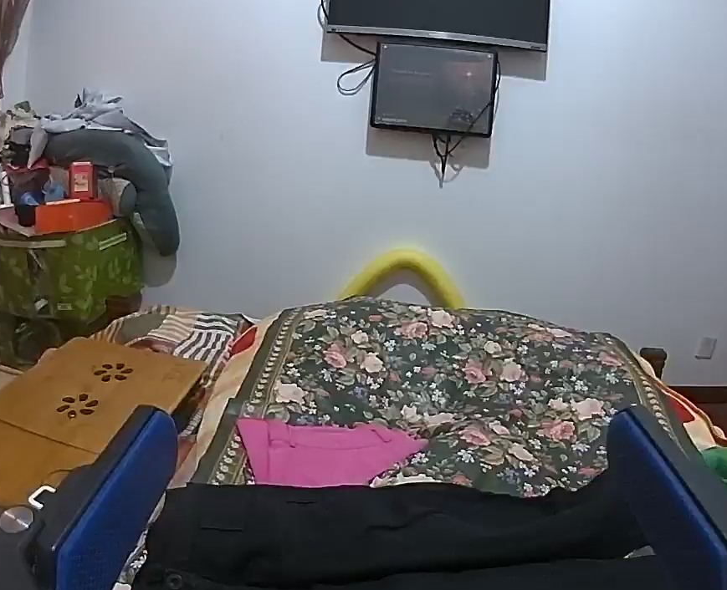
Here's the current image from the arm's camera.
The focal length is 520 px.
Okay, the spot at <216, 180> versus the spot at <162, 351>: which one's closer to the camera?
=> the spot at <162, 351>
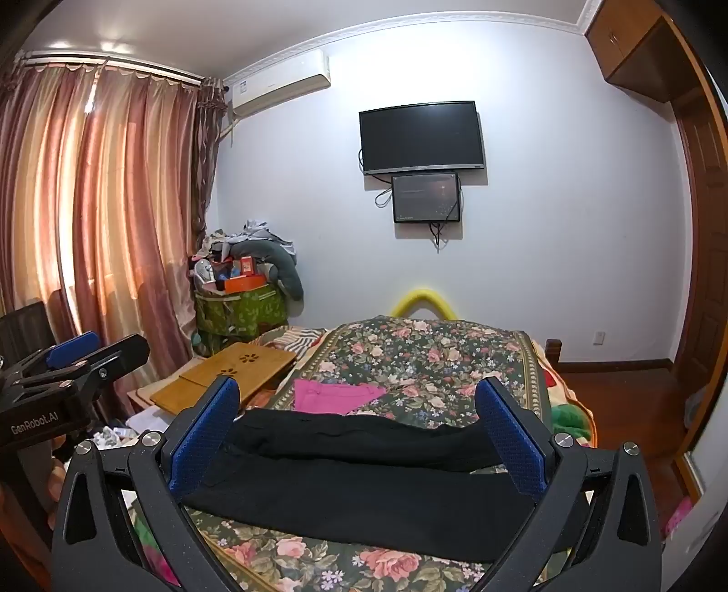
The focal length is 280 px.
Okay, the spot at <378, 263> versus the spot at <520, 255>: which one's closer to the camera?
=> the spot at <520, 255>
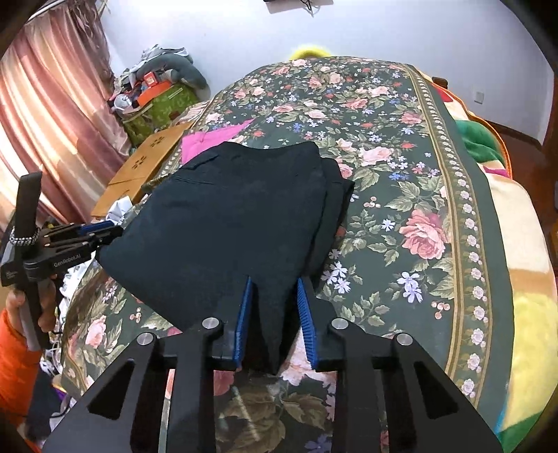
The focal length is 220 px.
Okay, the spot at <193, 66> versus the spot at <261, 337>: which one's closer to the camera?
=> the spot at <261, 337>
